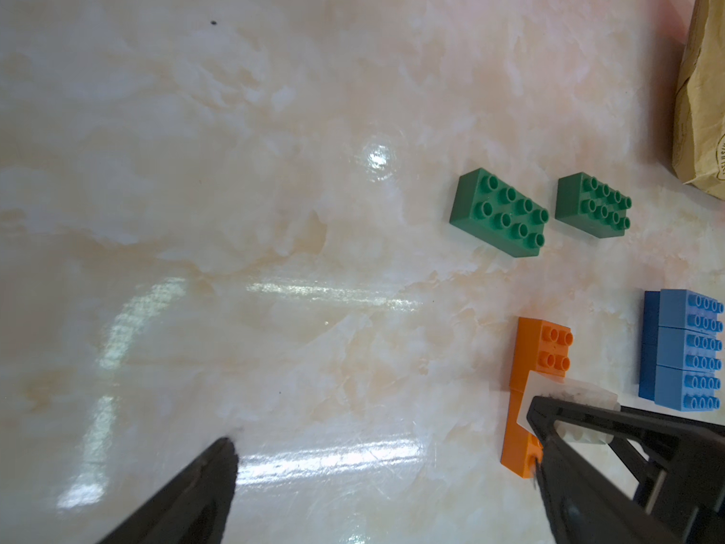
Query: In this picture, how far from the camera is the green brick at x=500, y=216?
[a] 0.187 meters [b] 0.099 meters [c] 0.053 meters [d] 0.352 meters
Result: a
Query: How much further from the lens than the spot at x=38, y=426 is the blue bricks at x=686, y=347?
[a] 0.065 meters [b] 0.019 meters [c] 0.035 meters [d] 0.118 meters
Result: d
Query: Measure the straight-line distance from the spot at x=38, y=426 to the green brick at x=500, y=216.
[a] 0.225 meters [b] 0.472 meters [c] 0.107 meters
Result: a
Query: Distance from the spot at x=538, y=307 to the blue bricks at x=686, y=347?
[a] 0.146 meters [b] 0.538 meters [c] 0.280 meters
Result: a
